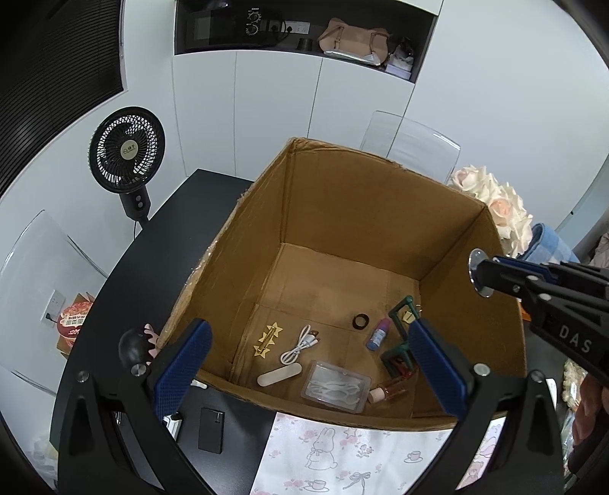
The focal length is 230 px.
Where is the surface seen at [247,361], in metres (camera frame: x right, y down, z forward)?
(-0.088, 0.154, 0.294)

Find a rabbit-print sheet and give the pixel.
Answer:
(343, 454)

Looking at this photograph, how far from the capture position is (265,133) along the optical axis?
1.143 m

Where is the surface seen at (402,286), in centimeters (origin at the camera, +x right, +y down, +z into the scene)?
(17.4, 6.5, 41.2)

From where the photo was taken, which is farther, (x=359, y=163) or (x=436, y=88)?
(x=436, y=88)

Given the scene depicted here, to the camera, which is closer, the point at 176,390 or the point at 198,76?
the point at 176,390

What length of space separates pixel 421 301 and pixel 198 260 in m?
0.420

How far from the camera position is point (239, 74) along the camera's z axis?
88.4 centimetres

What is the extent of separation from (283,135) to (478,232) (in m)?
1.114

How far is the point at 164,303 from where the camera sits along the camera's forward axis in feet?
1.097

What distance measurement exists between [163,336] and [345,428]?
292 mm

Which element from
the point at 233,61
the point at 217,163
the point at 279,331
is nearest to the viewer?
the point at 279,331

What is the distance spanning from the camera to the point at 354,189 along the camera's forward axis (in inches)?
12.07

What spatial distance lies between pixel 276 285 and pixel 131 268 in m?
0.296

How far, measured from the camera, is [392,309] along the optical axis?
35.4 centimetres

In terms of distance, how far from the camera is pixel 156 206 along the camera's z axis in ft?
4.266

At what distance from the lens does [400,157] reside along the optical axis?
3.426ft

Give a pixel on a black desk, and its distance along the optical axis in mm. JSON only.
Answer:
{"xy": [159, 243], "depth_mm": 402}

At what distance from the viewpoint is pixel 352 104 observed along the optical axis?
3.044 ft
